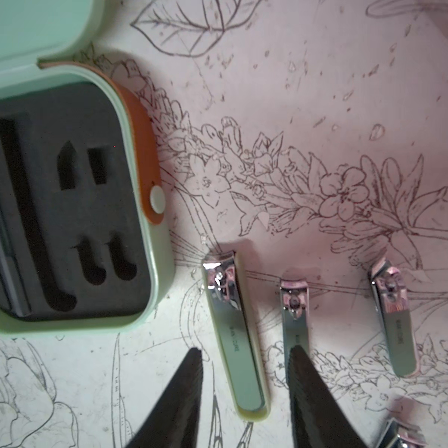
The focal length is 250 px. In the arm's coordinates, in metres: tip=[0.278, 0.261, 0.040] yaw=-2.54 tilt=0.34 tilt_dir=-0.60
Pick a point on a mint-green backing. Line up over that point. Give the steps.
Mint-green backing: at (233, 329)
Going straight down, the gripper lands at: (253, 325)
Error right in the image ≈ -0.009 m
Error up in the image ≈ -0.001 m
Image right, in the arm's axes = (cos(yaw), sin(yaw)) = (cos(-2.54), sin(-2.54)) = (-0.824, -0.566)
Image up, in the arm's axes = (-sin(yaw), cos(yaw)) = (0.566, -0.824)
Move = error right * image right + error up * image up = -0.009 * (-0.824, -0.566) + (-0.001) * (0.566, -0.824) = (0.007, 0.006) m
New position = tip + move = (0.278, 0.261) + (0.007, 0.006) = (0.285, 0.267) m
Length of the move = sqrt(0.007^2 + 0.006^2) = 0.009 m
Lined up already (within 0.02 m)? 0.009 < 0.02, so yes
